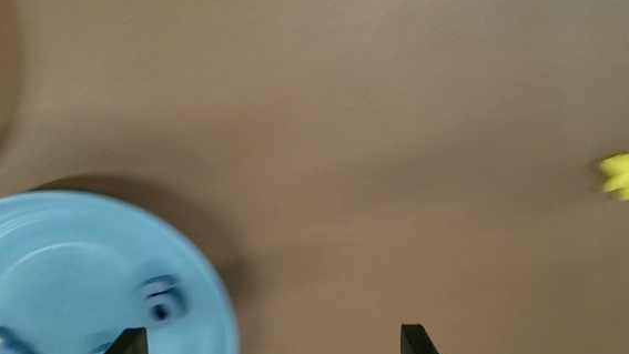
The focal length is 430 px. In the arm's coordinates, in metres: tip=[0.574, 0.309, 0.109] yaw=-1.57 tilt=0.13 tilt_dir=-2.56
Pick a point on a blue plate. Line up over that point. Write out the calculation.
Blue plate: at (52, 272)
Spot straight below the gripper: (271, 230)
Error right in the picture ≈ -0.137 m
Error up in the picture ≈ -0.020 m
Picture right, in the arm's axes = (cos(yaw), sin(yaw)) = (cos(-1.57), sin(-1.57)) = (0.001, -1.000)
Picture up, in the arm's axes = (-sin(yaw), cos(yaw)) = (1.000, 0.001)
Move = error right × picture right + error up × picture up = -0.137 × (0.001, -1.000) + (-0.020) × (1.000, 0.001) = (-0.020, 0.137) m
New position = tip + move = (0.574, 0.309) + (-0.020, 0.137) = (0.554, 0.446) m
Length of the move = √((-0.020)² + 0.137²) = 0.138 m
Lined up already (within 0.02 m)? 0.138 ≥ 0.02, so no
